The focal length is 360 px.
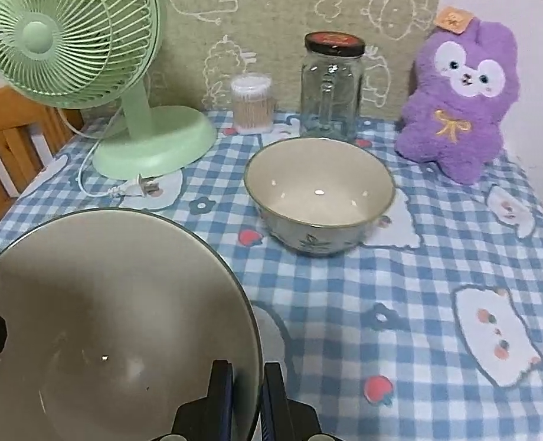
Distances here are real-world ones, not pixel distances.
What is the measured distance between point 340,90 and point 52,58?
30.6 cm

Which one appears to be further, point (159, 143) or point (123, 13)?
point (159, 143)

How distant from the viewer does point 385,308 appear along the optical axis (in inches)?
11.23

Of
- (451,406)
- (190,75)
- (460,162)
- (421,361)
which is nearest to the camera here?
(451,406)

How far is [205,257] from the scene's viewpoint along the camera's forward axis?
13.3 centimetres

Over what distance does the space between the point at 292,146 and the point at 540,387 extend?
0.317 metres

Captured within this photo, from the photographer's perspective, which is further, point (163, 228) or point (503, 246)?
point (503, 246)

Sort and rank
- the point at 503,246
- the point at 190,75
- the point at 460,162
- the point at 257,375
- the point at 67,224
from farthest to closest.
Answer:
the point at 190,75
the point at 460,162
the point at 503,246
the point at 67,224
the point at 257,375

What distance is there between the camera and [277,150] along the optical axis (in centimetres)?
33.8

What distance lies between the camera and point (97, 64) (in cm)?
29.0

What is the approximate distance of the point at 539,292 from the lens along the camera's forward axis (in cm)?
29.5

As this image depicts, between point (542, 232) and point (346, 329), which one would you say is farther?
point (542, 232)

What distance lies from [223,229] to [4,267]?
23.8 centimetres

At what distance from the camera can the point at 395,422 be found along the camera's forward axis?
21.3cm

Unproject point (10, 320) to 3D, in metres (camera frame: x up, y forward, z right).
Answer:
(-0.041, 0.127, -0.117)

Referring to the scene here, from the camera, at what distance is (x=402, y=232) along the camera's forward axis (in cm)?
35.0

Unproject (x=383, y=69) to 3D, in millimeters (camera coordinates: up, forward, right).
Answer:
(218, 471, 159)

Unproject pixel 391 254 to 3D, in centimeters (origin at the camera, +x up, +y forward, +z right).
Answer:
(-2.9, 32.9, 11.3)

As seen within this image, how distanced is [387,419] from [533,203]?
36.7 centimetres

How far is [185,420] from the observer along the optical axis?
0.272 feet

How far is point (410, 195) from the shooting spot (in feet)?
1.289

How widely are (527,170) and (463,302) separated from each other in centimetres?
39.3

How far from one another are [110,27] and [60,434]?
30.4 cm
